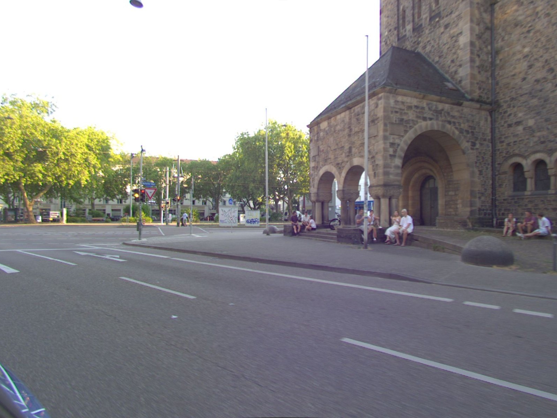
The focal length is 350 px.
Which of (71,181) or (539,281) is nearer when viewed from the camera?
(539,281)

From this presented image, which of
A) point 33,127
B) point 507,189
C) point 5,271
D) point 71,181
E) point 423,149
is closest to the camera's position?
point 5,271

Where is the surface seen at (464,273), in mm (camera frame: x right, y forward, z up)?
(4456, 8236, -1498)

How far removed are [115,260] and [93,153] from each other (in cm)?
5778

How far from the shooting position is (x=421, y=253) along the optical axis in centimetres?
1168

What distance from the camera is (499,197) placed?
17500mm

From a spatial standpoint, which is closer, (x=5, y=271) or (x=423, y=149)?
(x=5, y=271)

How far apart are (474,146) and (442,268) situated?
11.0 m

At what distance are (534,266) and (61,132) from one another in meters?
63.4

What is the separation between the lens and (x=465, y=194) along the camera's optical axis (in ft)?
56.9

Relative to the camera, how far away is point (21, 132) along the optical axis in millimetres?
52780

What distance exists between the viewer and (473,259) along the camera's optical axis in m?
9.25

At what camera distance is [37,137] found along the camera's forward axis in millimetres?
52610

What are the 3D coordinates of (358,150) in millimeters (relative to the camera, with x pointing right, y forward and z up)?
(3887, 16689, 2747)

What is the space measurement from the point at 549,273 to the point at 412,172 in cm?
1371

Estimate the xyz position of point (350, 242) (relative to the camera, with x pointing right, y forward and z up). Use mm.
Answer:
(2990, 14363, -1357)

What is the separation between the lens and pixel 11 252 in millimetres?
14218

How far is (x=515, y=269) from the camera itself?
874 cm

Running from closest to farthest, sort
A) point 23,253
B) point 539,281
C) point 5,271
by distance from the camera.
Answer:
point 539,281 → point 5,271 → point 23,253

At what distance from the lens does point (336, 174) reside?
731 inches

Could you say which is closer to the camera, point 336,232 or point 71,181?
point 336,232

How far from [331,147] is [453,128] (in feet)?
20.1

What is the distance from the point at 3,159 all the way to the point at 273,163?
42.5 m
